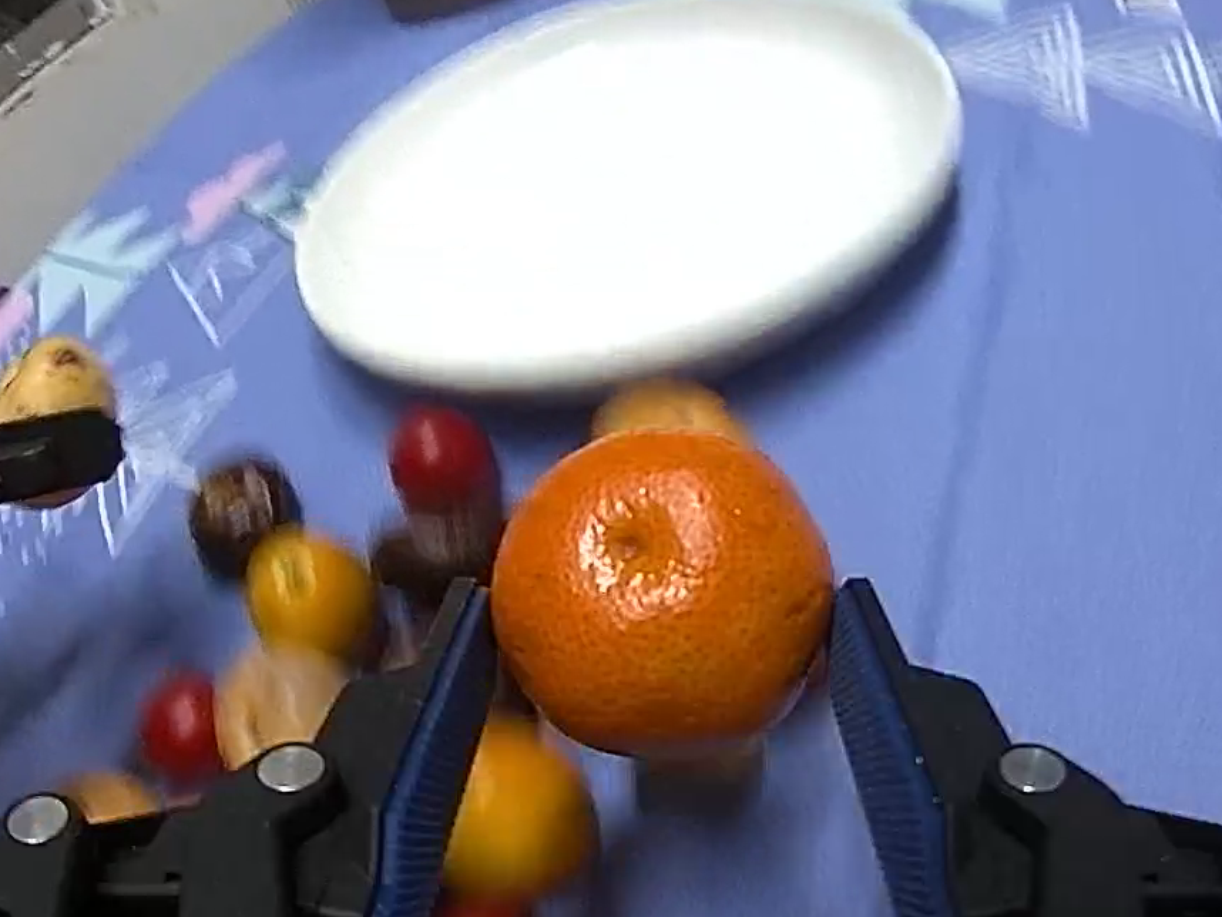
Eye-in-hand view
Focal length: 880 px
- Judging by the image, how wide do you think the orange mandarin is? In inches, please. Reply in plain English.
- 1.8 inches, roughly.
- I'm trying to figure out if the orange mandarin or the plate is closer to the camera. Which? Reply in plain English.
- Pretty sure it's the orange mandarin.
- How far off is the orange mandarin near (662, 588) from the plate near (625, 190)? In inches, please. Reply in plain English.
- It comes to 10.0 inches.
